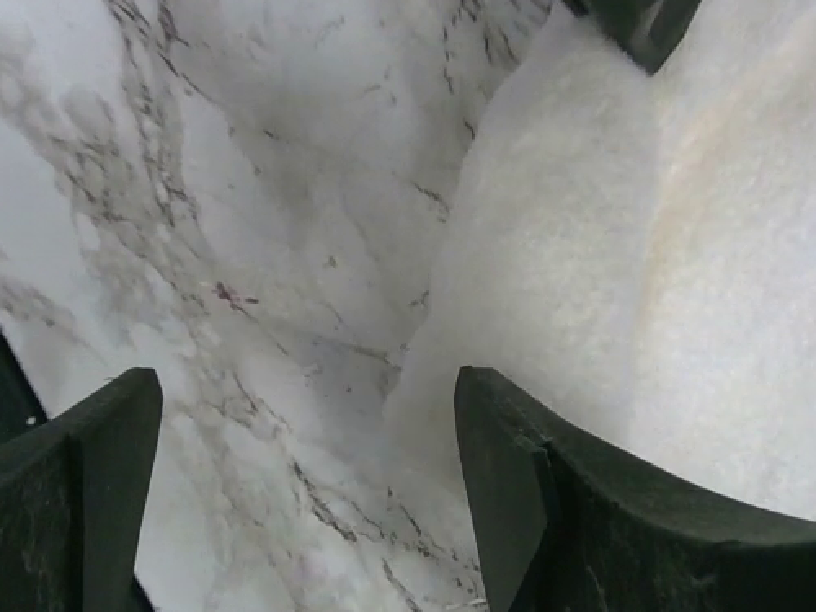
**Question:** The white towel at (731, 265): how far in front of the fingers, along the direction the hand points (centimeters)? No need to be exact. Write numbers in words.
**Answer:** five centimetres

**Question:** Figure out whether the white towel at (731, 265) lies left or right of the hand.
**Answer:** right

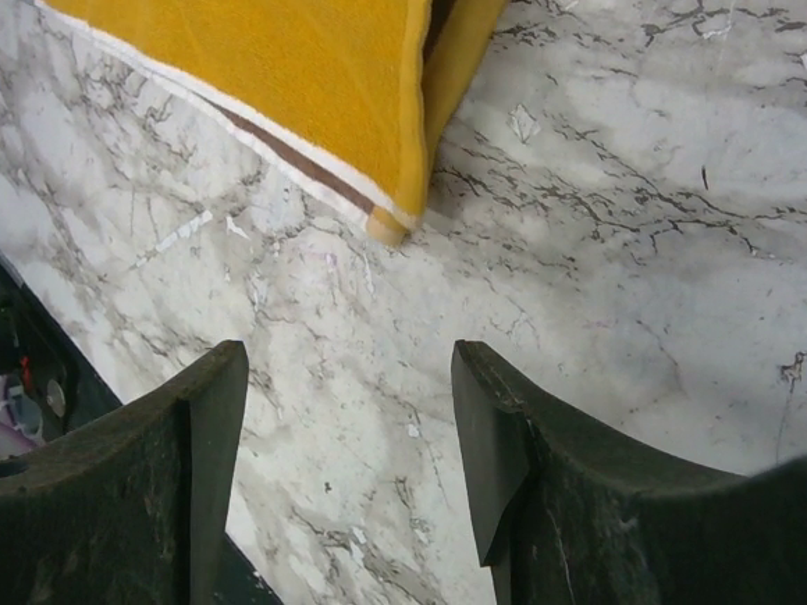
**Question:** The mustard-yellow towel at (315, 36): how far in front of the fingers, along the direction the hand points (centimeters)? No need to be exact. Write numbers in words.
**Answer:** thirteen centimetres

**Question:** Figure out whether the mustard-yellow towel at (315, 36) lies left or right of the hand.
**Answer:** left

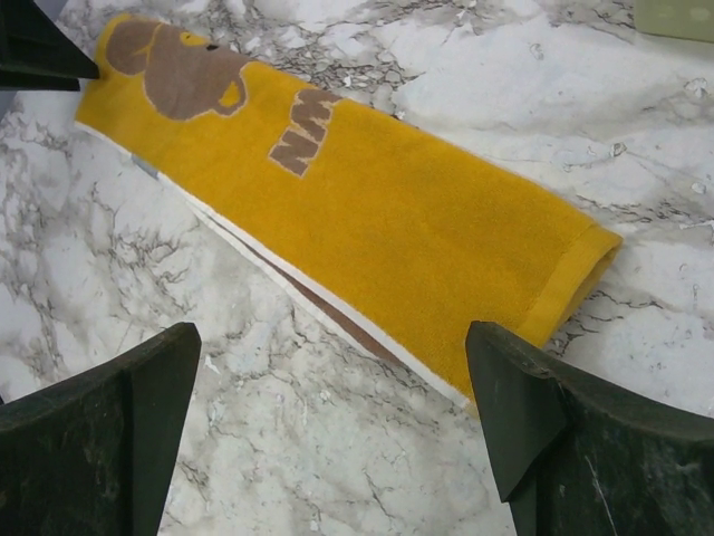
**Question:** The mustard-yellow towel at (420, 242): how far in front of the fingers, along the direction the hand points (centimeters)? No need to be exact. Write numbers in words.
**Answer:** eleven centimetres

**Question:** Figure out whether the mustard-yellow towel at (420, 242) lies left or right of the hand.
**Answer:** right

